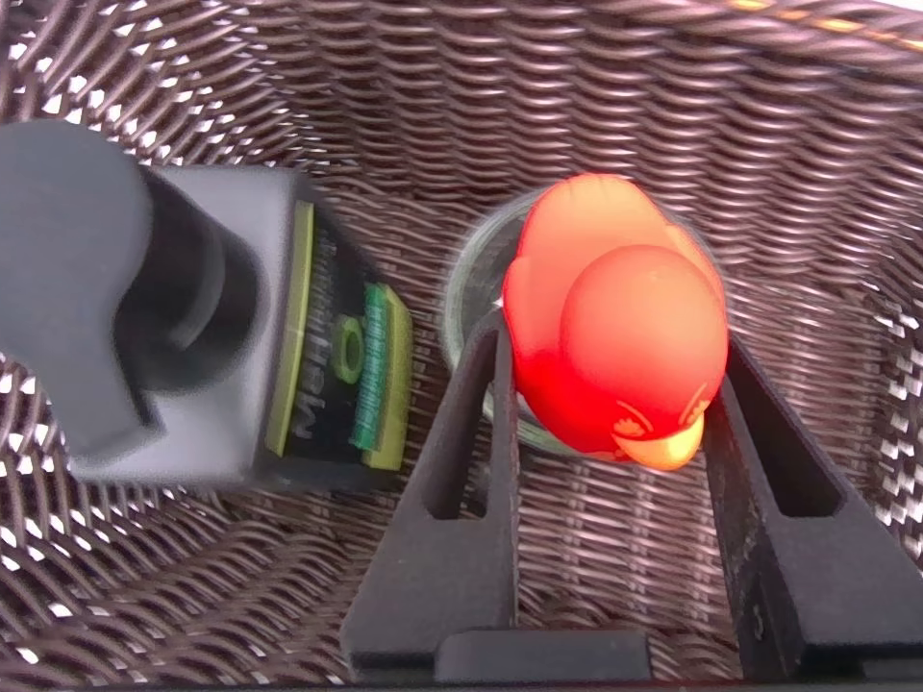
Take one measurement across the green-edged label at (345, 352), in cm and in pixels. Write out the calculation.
True size ≈ 5.1 cm
Edge pixels: (332, 460), (358, 254)
Size in the image = √((358 − 332)² + (460 − 254)²) = 208 px
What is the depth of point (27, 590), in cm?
14.3
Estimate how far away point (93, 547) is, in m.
0.164
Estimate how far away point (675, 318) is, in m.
0.093
